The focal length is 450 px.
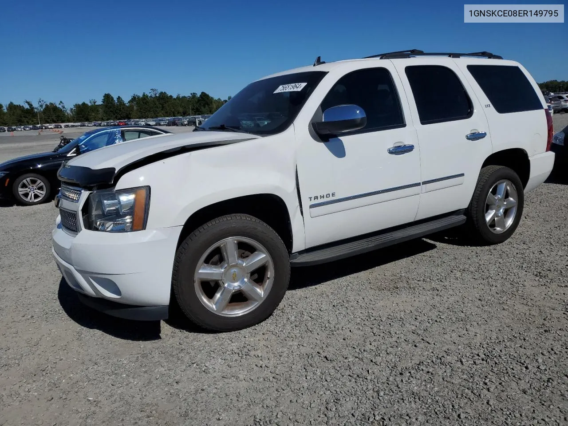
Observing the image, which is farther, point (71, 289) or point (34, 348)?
point (71, 289)

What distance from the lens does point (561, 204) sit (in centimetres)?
677

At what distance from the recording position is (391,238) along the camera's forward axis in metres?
3.95

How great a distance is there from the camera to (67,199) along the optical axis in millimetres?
3301

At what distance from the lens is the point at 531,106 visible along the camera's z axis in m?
5.02

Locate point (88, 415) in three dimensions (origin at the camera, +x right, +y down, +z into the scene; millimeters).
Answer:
(-1068, 1109, 2479)

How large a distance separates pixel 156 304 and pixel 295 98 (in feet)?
6.49

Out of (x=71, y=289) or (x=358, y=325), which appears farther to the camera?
(x=71, y=289)

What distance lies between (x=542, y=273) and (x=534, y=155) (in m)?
1.57

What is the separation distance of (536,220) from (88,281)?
545 cm

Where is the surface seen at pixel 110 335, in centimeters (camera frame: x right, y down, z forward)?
(-130, 92, 339)

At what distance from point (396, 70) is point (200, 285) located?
2.61 m

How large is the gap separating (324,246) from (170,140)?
1499mm

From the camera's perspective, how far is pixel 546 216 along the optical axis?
6.09 meters

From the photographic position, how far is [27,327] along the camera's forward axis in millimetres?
3576

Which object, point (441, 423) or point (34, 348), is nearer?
point (441, 423)

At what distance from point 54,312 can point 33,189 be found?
6.09 m

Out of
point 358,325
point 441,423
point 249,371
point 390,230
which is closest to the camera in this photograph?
point 441,423

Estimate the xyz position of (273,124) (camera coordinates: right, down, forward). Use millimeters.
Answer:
(-88, -716, 3662)

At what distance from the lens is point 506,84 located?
194 inches

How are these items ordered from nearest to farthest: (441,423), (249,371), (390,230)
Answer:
(441,423), (249,371), (390,230)

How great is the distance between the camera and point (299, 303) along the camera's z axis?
3.79 m

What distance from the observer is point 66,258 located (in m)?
3.13
